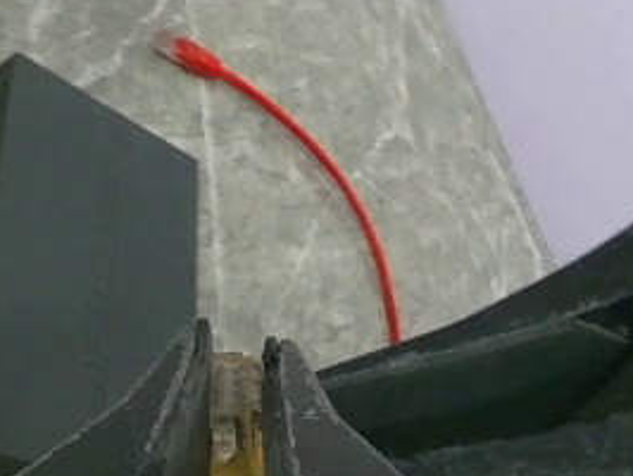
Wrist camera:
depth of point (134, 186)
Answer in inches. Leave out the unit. 15.0
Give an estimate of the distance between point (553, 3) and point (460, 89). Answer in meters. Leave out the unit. 0.116
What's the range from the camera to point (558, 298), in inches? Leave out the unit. 7.0
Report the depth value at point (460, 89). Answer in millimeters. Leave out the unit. 796
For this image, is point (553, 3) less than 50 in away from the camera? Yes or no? yes
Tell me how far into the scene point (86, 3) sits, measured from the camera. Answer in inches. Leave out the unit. 17.4
